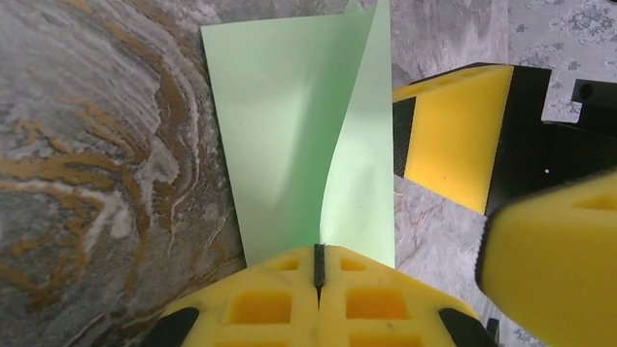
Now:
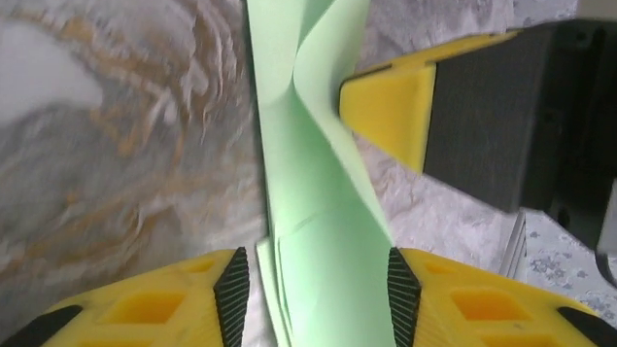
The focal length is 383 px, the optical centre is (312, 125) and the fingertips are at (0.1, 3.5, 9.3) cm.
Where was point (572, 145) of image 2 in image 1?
out of view
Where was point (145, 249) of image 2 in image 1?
out of view
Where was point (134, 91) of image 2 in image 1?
[60, 208]
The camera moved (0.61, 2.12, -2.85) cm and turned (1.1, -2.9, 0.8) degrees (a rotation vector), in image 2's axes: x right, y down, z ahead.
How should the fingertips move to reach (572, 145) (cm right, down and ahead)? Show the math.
Same point in image 1: out of view, so can't triangulate
Estimated depth ≈ 12.0 cm
Right of the camera ≈ 8.3 cm
Down from the camera ≈ 0.6 cm
Offset = (right, down, depth) - fingertips = (8.3, 0.6, 12.0) - (0.1, 3.5, 9.3) = (8.2, -2.9, 2.7) cm
Between the fingers? no
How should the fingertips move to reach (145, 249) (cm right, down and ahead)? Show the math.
Same point in image 1: out of view, so can't triangulate
Estimated depth ≈ 8.7 cm
Right of the camera = (x - centre x) * depth / focal length = (145 - 312) * 8.7 / 383 = -3.8 cm
Down from the camera = (y - centre y) * depth / focal length = (249 - 125) * 8.7 / 383 = 2.8 cm
Offset = (right, down, depth) - fingertips = (-3.8, 2.8, 8.7) - (0.1, 3.5, 9.3) = (-3.9, -0.7, -0.6) cm
Between the fingers? maybe
